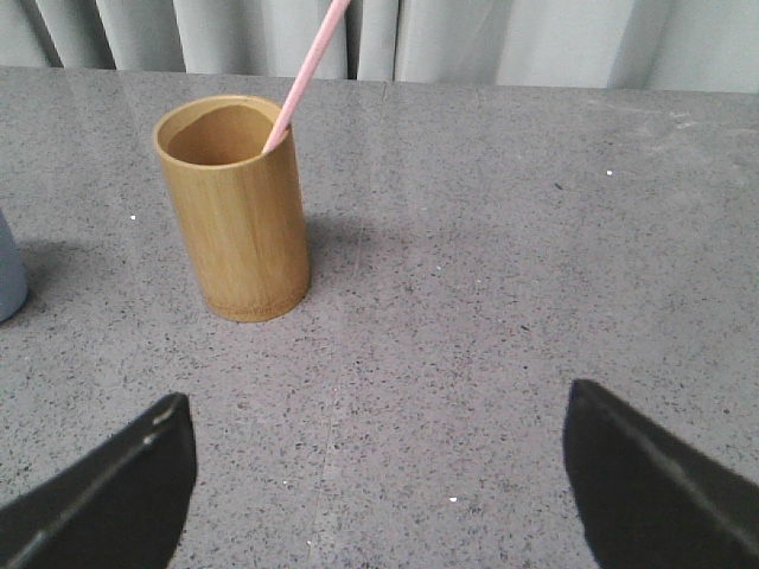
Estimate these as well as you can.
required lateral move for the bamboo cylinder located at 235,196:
Left
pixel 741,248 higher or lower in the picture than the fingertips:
Higher
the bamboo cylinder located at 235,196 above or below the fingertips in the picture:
Above
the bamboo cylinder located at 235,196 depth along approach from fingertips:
0.21 m
